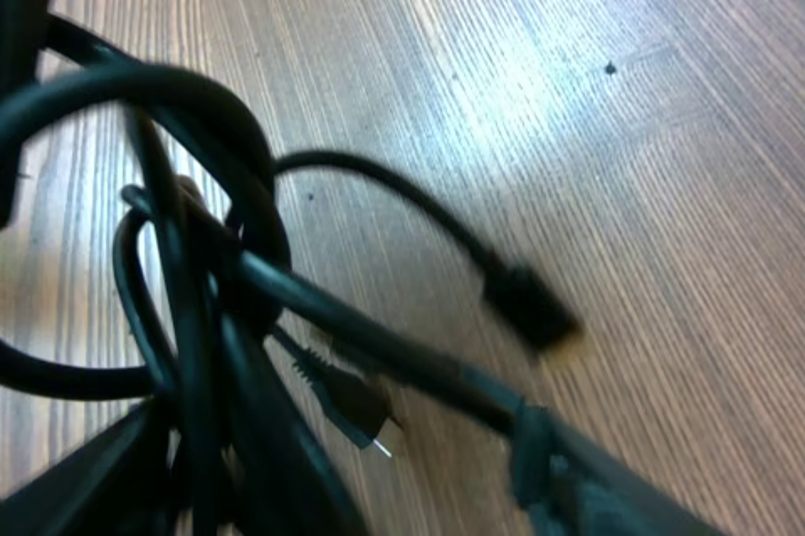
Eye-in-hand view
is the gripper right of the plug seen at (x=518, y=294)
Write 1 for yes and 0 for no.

0

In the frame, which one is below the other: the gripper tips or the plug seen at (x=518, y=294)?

the gripper tips

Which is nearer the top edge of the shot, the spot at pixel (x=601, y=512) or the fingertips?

the fingertips

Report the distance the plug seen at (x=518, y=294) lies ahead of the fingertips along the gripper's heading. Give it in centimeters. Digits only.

11.9

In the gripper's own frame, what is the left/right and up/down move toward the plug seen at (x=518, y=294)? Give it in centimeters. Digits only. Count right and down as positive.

(6.9, 4.4)

